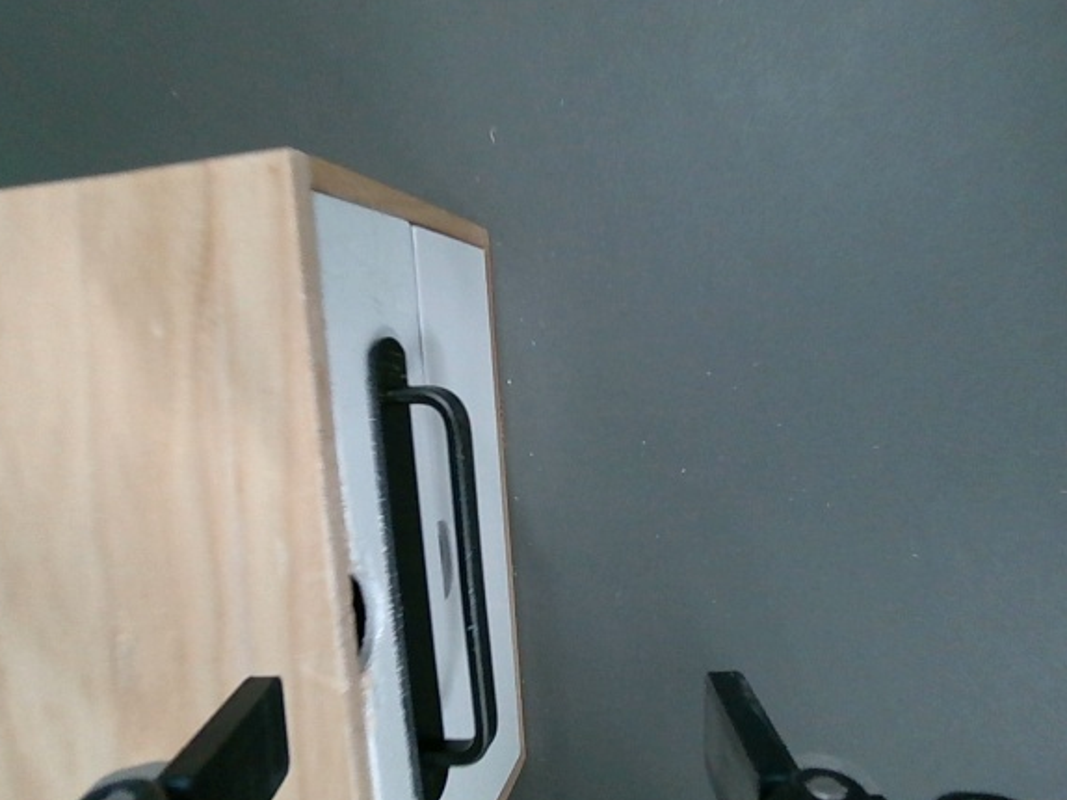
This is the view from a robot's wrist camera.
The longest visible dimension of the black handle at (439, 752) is 17 centimetres.
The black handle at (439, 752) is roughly 4 centimetres across.
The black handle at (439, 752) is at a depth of 32 centimetres.
